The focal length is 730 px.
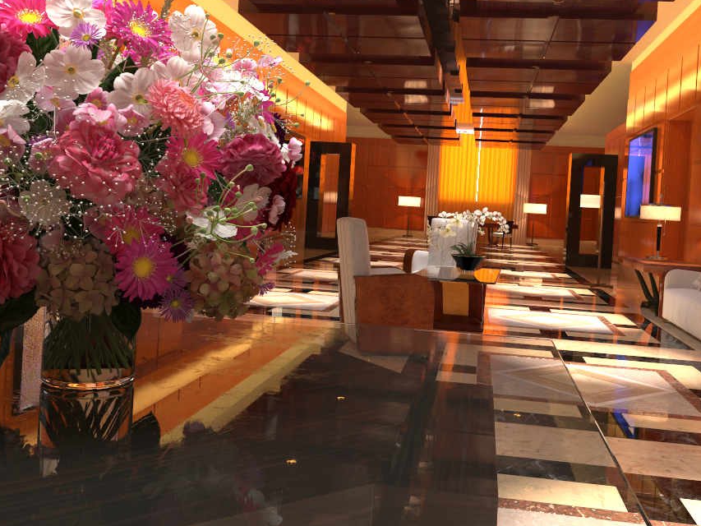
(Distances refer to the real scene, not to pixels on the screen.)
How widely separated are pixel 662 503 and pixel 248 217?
234 centimetres

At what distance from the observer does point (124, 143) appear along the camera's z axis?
0.95 meters

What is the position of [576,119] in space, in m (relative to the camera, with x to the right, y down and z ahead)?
(7.13, -4.52, 22.52)

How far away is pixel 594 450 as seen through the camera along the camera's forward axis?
38.3 inches

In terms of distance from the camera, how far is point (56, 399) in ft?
3.56

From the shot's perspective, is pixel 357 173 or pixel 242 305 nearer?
pixel 242 305

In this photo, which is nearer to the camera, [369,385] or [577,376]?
[369,385]

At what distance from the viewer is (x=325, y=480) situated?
2.71 feet

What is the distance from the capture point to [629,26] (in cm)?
807

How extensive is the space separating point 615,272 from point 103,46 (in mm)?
14864

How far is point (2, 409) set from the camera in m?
1.03

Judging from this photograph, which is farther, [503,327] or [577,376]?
[503,327]

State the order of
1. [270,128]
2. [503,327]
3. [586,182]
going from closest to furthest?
[270,128] → [503,327] → [586,182]

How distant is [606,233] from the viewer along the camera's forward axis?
15728 millimetres

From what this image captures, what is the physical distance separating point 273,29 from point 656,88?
640 cm

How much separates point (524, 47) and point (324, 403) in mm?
9131

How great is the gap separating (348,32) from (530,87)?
15.1ft

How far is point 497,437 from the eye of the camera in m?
1.01

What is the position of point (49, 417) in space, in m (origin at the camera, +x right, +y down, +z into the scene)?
(-0.40, 0.21, 1.00)

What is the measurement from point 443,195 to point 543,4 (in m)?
20.0

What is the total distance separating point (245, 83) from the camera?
3.58 feet

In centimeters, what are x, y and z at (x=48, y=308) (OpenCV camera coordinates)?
(-41, 6, 101)

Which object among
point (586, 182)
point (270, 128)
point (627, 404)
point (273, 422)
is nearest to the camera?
point (273, 422)
